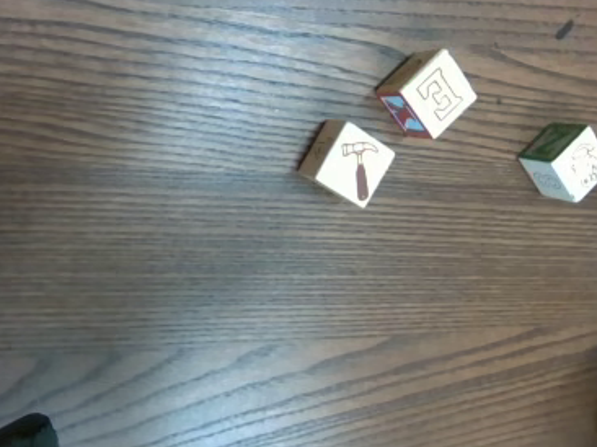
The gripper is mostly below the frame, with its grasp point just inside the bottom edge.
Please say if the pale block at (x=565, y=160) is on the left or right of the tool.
right
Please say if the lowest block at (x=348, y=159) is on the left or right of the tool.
right
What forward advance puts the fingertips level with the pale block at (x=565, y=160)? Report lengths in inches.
8.0
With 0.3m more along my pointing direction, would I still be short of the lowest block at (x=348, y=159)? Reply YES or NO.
NO
